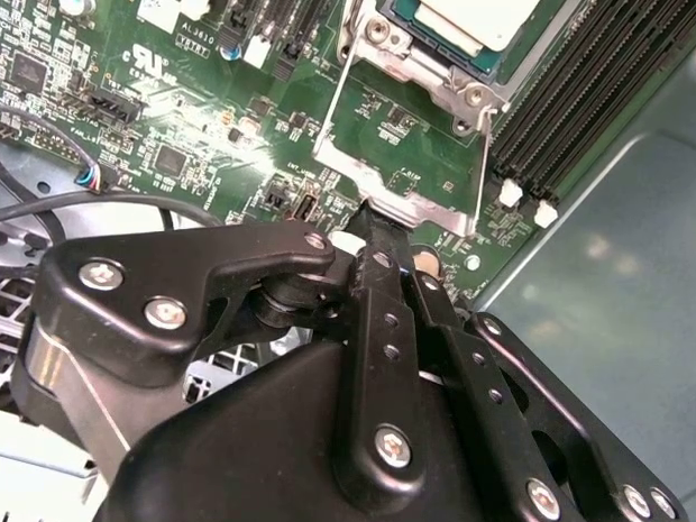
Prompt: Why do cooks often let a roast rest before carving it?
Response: So it keeps more of its juices.

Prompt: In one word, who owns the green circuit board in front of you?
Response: I can't tell; a photo doesn't show who owns the board.

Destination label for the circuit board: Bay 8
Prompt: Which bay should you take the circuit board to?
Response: Bay 8.

Prompt: The point at 356,337 vs the point at 170,182: is the first one farther from the camera? Format: JSON
Response: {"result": false}

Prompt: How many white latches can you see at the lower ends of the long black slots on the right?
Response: There are two white latches.

Prompt: What's the range from the camera to the open cpu cover at 329,124? I need it in millimetres. Format: JSON
Response: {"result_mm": 183}

Prompt: Less than 100 mm between the lens and the point at 173,344? Format: JSON
Response: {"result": true}

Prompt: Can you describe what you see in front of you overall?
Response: A black gripper with silver screws reaches toward a green circuit board covered in small electronic parts. A metal bracket and a processor socket area are near the top, with long black slots to the right. Some cables run along the left, and a smooth grey metal surface lies on the right.

